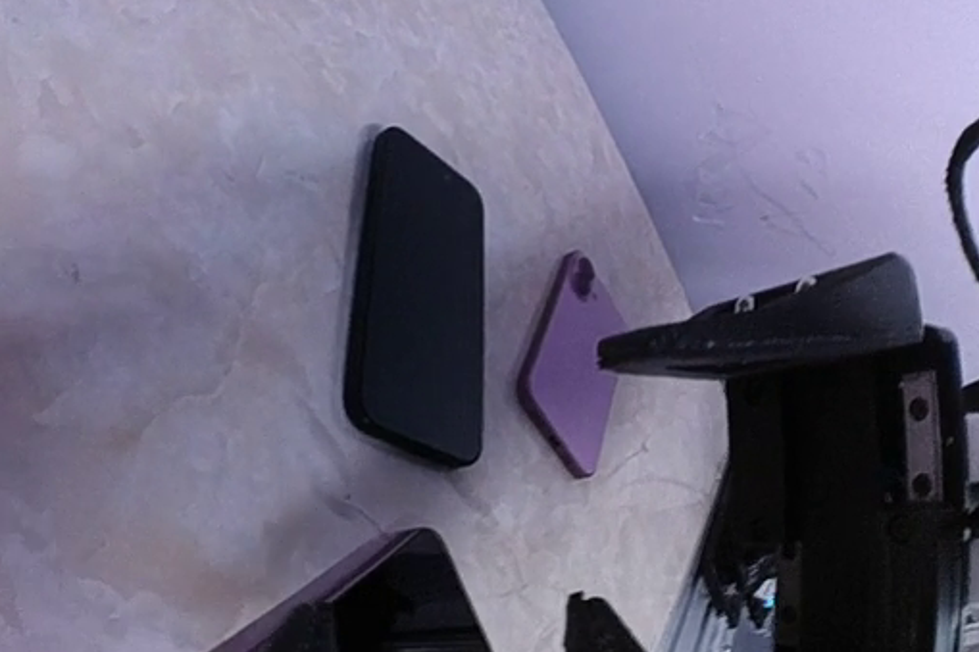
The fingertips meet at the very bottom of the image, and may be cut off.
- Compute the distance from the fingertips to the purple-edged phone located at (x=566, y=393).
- It measures 269 mm.
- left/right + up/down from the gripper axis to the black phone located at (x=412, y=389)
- Move 12 mm left and 59 mm down.
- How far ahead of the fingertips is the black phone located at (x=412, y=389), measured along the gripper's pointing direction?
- About 154 mm.
